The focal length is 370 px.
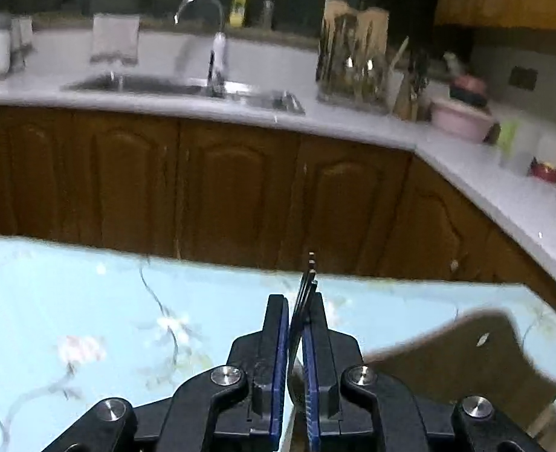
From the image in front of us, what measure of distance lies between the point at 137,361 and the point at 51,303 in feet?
0.394

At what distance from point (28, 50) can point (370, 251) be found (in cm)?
176.4

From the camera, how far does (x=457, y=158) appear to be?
101.0 centimetres

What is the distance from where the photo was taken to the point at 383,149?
3.626ft

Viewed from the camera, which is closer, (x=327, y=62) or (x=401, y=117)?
(x=327, y=62)

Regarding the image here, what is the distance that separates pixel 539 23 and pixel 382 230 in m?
0.877

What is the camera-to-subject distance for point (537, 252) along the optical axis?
0.540m

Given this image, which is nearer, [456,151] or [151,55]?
[456,151]

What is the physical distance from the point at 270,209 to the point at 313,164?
198 millimetres

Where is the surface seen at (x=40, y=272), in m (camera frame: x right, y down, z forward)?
(-0.270, 0.056, 0.360)

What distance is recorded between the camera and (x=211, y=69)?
1.349 meters

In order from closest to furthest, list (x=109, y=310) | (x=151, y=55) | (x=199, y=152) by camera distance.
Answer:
(x=109, y=310) → (x=199, y=152) → (x=151, y=55)

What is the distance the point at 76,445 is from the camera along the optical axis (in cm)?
5.4

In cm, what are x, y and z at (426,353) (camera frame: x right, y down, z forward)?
(6.2, 5.4, 14.2)

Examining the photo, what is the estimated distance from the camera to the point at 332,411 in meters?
0.070

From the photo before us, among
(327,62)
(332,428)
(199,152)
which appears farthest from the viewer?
(327,62)

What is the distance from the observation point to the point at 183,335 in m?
0.336

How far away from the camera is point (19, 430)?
0.657 ft

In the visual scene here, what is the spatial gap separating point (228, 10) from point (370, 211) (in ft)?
3.380

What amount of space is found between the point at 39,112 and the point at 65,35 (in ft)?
2.175

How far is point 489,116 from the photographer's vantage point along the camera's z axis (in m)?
1.299

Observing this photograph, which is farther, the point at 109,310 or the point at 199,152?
the point at 199,152

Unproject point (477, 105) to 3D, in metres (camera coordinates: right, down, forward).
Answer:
(0.829, -0.497, 1.338)
